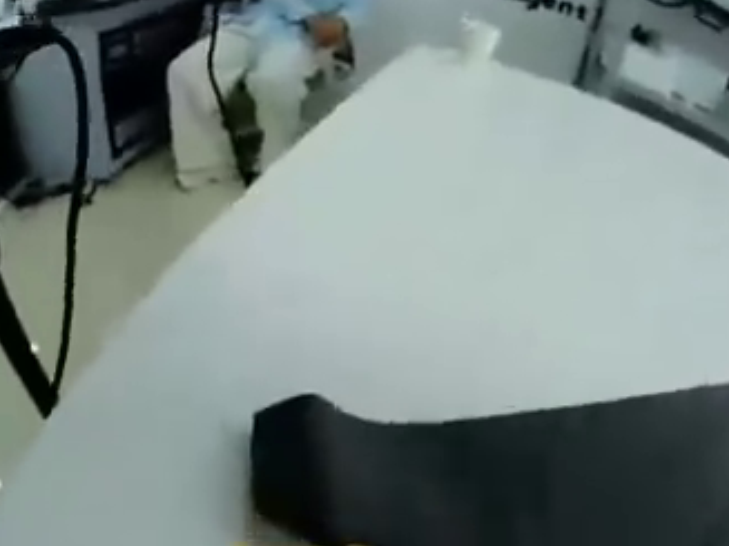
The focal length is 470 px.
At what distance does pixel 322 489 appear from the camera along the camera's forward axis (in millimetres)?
131

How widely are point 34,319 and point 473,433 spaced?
148.6 cm

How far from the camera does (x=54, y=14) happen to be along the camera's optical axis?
138.0 cm

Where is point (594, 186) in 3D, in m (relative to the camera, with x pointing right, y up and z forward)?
(0.225, 0.091, 0.425)

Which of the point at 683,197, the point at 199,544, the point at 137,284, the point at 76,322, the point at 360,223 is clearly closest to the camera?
the point at 199,544

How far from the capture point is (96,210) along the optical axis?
1.66 metres

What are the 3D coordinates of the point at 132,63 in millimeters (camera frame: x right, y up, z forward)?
(-914, 880, 1626)

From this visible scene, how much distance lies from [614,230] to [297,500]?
0.34m

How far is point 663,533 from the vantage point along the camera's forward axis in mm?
149

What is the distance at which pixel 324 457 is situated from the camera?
0.14m

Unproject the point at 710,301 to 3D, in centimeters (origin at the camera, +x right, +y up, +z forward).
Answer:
(27.4, -1.3, 30.3)

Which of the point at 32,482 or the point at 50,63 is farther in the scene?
the point at 50,63

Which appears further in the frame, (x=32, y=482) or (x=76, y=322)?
(x=76, y=322)

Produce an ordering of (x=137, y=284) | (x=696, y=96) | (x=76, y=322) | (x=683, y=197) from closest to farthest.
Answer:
(x=683, y=197)
(x=76, y=322)
(x=137, y=284)
(x=696, y=96)

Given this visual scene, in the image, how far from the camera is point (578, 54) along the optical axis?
7.045 ft

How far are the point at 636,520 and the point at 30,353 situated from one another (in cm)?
54.7

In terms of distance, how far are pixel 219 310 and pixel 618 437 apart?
0.660ft

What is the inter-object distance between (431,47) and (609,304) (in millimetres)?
738

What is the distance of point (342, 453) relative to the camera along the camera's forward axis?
14.4 centimetres

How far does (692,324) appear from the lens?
27.6 cm

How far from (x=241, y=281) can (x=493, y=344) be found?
0.437 feet

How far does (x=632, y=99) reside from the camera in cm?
195.3

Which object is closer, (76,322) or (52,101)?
(76,322)
